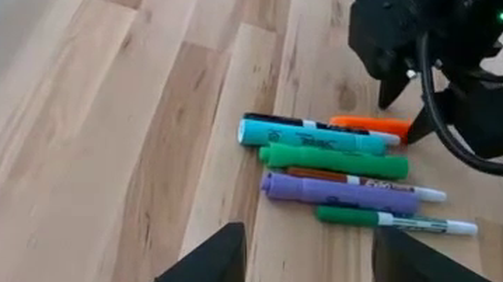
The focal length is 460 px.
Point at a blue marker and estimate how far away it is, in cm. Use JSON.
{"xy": [262, 132], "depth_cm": 34.0}
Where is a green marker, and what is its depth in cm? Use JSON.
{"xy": [280, 156], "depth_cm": 33.5}
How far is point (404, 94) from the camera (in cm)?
44.1
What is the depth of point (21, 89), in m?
0.316
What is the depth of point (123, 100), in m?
0.337
